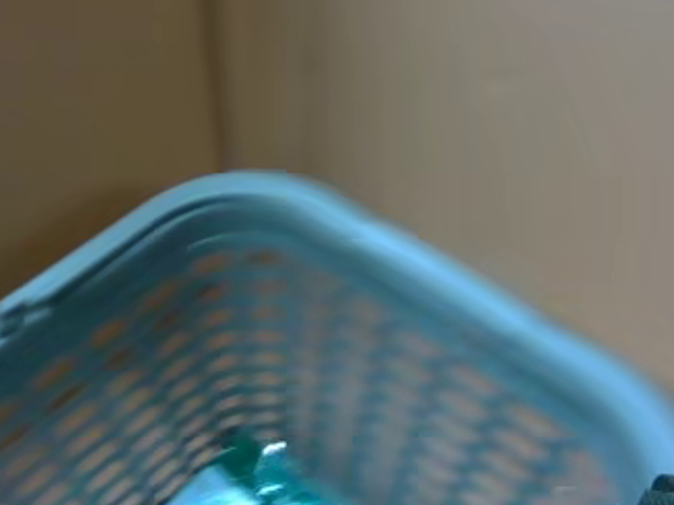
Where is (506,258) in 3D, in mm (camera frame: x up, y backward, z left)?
(-6, -614, -150)

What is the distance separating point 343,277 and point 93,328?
134 millimetres

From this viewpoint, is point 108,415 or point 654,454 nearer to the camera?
point 654,454

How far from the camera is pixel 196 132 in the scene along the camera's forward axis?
0.594m

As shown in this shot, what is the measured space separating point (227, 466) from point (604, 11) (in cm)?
40.5

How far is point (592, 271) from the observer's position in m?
0.558

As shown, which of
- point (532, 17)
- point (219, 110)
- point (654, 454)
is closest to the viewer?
point (654, 454)

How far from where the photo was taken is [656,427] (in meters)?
0.285

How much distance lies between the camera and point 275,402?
0.475 metres

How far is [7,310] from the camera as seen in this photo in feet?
0.982

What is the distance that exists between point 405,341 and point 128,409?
169mm

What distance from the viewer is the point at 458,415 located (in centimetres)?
36.7

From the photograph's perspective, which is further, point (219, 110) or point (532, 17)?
point (219, 110)

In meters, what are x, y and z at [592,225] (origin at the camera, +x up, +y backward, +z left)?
(0.020, -0.532, -0.196)

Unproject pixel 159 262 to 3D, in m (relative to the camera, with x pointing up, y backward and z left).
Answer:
(-0.006, -0.349, 0.094)

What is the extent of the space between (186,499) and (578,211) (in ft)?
1.212

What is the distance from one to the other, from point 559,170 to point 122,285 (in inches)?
13.55

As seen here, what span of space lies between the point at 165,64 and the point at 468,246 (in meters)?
0.315

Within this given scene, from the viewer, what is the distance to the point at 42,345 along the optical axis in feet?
1.023

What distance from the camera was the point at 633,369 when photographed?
0.587 m

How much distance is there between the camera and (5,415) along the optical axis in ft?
1.030

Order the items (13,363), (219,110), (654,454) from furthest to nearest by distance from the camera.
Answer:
(219,110) → (13,363) → (654,454)

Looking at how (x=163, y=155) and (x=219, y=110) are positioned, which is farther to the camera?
(x=219, y=110)
